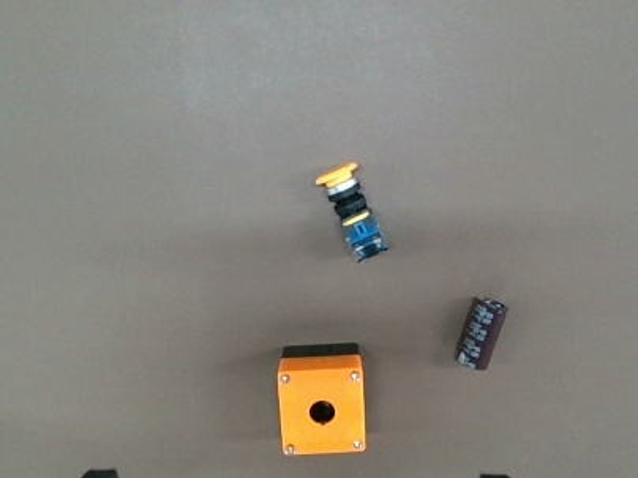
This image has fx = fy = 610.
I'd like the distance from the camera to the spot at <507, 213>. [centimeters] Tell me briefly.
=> Approximately 54.2cm.
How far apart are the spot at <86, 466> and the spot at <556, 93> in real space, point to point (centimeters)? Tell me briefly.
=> About 55.9cm apart.
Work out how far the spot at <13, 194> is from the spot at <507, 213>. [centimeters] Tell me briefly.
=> ~43.7cm
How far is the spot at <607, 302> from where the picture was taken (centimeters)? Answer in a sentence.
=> It's about 55.6cm away.
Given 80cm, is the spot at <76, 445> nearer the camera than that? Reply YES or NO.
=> YES
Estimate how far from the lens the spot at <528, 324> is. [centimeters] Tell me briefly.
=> 56.1cm from the camera.
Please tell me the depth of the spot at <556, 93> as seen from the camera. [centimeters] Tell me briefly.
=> 52.3cm or so.
